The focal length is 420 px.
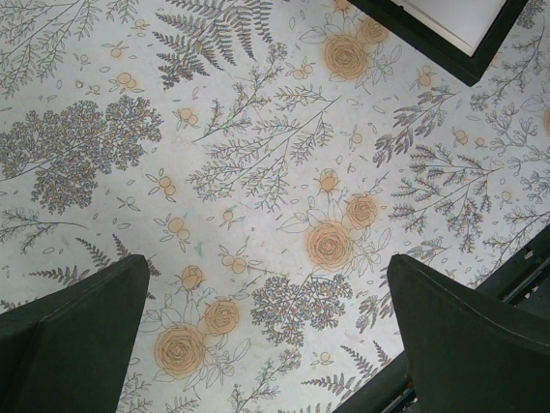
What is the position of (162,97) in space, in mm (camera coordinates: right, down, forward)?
(-95, -92, 351)

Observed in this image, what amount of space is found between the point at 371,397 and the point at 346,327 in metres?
0.060

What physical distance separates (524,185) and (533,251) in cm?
6.2

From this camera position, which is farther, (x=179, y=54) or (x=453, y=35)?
(x=453, y=35)

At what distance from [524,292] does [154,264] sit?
323mm

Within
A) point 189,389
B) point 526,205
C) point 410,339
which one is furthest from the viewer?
point 526,205

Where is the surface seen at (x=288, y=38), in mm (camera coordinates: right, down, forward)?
(12, -151, 373)

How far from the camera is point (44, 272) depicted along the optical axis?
1.053 feet

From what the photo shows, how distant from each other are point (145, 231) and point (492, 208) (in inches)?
11.98

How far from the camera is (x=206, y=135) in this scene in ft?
1.152

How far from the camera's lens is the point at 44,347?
0.081 meters

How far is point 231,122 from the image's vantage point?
355 millimetres

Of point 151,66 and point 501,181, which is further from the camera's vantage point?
point 501,181

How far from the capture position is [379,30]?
0.385 metres

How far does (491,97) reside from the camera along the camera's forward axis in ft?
1.278

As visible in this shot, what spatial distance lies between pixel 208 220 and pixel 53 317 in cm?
25.6

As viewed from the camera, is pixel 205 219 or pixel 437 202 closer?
pixel 205 219

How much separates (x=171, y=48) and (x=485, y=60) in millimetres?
287

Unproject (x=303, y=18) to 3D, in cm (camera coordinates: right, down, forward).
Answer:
(2.6, -17.1, 37.7)

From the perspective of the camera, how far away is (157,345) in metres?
0.323

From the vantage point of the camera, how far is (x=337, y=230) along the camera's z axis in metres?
0.353

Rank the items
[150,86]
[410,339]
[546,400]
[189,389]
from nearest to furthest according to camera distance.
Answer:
[546,400]
[410,339]
[189,389]
[150,86]

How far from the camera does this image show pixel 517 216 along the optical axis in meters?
0.376
